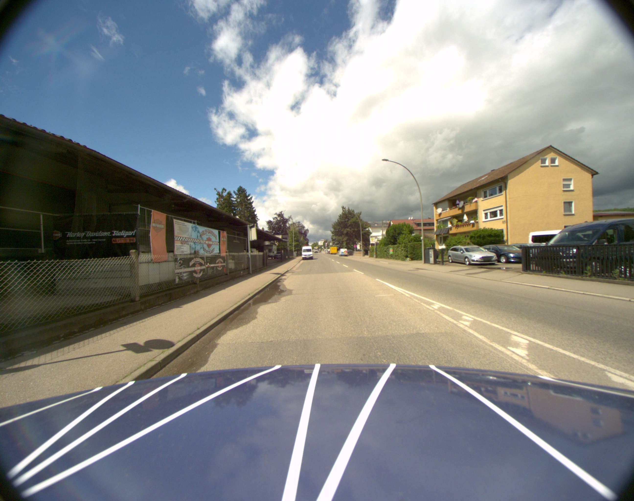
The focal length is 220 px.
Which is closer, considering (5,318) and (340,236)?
(5,318)

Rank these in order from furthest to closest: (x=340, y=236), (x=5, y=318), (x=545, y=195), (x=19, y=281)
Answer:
(x=340, y=236) → (x=545, y=195) → (x=19, y=281) → (x=5, y=318)

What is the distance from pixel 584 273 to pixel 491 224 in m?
22.6

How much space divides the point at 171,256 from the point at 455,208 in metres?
37.3

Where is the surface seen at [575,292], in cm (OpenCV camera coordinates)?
(866, 132, 750)

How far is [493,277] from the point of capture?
11.7 m

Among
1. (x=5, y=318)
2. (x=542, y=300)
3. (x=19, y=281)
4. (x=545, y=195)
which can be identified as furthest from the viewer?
(x=545, y=195)

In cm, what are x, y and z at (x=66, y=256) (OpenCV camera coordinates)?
(-764, 12, 675)

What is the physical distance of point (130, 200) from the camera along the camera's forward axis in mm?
11723

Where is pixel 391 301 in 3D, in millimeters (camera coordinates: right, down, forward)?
(2284, 1512, 6956)

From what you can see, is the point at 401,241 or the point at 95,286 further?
the point at 401,241

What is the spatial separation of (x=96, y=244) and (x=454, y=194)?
135 ft

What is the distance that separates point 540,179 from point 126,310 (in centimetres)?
3691

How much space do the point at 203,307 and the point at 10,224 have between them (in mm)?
7226

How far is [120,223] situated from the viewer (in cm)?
682

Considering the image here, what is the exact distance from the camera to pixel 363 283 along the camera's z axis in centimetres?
1077

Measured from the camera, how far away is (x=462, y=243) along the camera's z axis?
29.6 m

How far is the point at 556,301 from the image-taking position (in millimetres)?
6580

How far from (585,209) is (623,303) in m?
30.0

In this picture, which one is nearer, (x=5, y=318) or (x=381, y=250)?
(x=5, y=318)

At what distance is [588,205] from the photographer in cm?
2536

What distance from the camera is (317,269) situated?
19.8 metres

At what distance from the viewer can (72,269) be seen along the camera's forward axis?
22.0 feet
